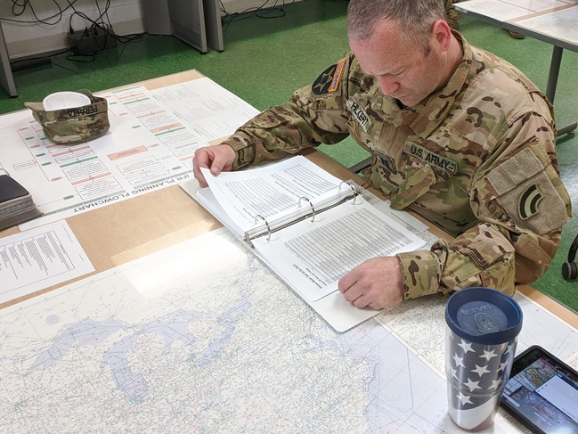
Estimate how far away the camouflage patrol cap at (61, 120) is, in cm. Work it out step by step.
Edge pixels: (28, 108), (107, 100)
Real size ≈ 20.5 cm
Apparent size = √((107 − 28)² + (108 − 100)²) = 79 px
Focal length ≈ 590 px
Depth = focal length × real size ÷ apparent size = 590 × 20.5 ÷ 79 = 153.1 cm
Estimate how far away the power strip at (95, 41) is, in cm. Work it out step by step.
Edge pixels: (68, 47), (115, 35)
Real size ≈ 32.7 cm
Apparent size = √((115 − 68)² + (47 − 35)²) = 49 px
Depth = focal length × real size ÷ apparent size = 590 × 32.7 ÷ 49 = 393.7 cm
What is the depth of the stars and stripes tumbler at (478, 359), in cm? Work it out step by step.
Edge pixels: (483, 287), (483, 430)
Real size ≈ 18.1 cm
Apparent size = 430 − 287 = 143 px
Depth = focal length × real size ÷ apparent size = 590 × 18.1 ÷ 143 = 74.7 cm
